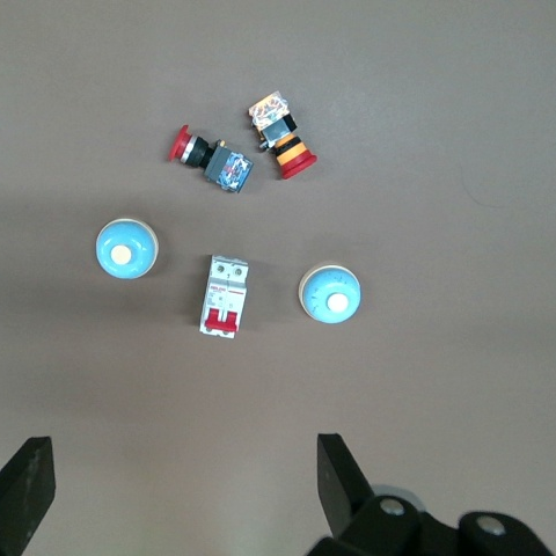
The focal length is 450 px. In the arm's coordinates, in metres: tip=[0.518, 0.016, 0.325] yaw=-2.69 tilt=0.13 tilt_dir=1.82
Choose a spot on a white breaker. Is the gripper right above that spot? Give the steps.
White breaker: pixel (226, 290)
Where the gripper would land: (209, 261)
Offset right in the picture ≈ 0.017 m
Offset up in the picture ≈ -0.015 m
Picture right, in the arm's axes = (cos(yaw), sin(yaw)) = (cos(-2.69), sin(-2.69)) = (-0.900, -0.436)
Picture up, in the arm's axes = (-sin(yaw), cos(yaw)) = (0.436, -0.900)
Move = offset right * picture right + offset up * picture up = 0.017 * (-0.900, -0.436) + (-0.015) * (0.436, -0.900) = (-0.022, 0.006) m
New position = tip + move = (0.518, 0.016) + (-0.022, 0.006) = (0.496, 0.022) m
Length of the move = sqrt((-0.022)^2 + 0.006^2) = 0.023 m
Lined up (within 0.02 m)? 0.023 >= 0.02, so no
